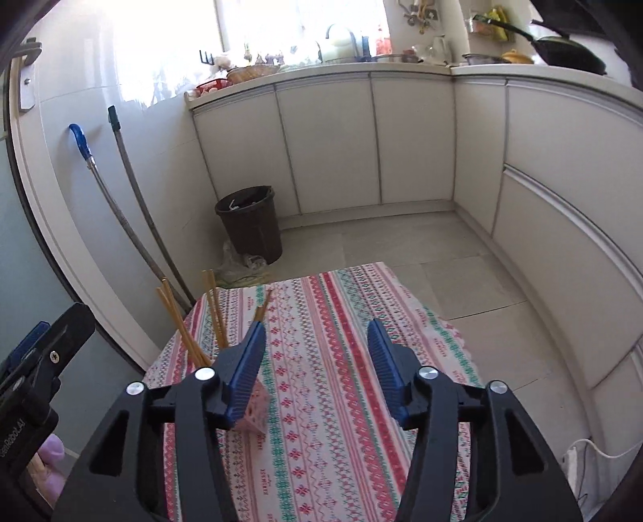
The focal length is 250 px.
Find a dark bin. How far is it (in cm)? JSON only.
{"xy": [251, 225], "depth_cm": 92.6}
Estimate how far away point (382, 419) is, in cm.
28.7
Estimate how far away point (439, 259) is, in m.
0.921
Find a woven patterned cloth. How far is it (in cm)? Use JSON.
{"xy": [333, 457], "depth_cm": 25.3}
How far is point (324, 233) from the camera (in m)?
1.204
